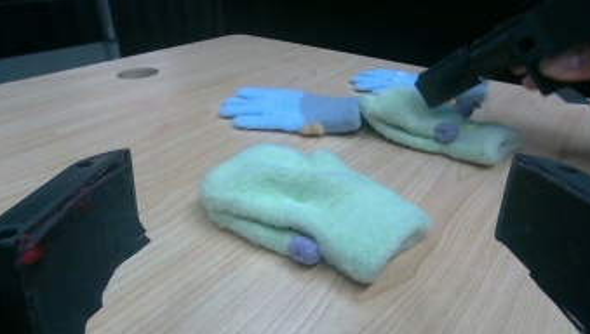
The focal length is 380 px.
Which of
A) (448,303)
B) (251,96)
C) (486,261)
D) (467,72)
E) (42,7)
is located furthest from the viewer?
(42,7)

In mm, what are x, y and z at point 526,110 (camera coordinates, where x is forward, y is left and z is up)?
(355, -215, 53)

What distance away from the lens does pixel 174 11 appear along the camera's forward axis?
5.966ft

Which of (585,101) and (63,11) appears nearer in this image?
(585,101)

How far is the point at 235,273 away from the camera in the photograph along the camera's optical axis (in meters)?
0.18

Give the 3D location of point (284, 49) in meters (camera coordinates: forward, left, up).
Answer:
(0.559, 0.016, 0.177)

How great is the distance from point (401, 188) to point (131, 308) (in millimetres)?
164

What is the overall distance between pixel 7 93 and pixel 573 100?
1.910ft

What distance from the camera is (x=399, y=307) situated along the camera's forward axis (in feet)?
0.53

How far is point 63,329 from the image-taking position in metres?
0.07

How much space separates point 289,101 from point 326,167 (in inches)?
5.06

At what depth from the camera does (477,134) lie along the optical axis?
0.875ft

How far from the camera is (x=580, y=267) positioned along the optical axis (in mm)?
73

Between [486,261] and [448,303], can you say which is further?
[486,261]

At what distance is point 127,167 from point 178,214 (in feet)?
0.43

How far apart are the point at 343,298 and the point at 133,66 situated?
1.407ft

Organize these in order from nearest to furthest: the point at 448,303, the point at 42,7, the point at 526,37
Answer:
the point at 448,303 < the point at 526,37 < the point at 42,7

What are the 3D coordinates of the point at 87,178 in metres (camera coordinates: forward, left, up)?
(0.075, 0.042, -0.002)

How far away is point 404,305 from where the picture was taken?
0.534 ft

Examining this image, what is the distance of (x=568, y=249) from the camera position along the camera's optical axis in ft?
0.25

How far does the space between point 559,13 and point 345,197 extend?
0.512 ft

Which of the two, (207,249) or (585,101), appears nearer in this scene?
(207,249)

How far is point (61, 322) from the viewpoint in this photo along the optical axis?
0.07 m
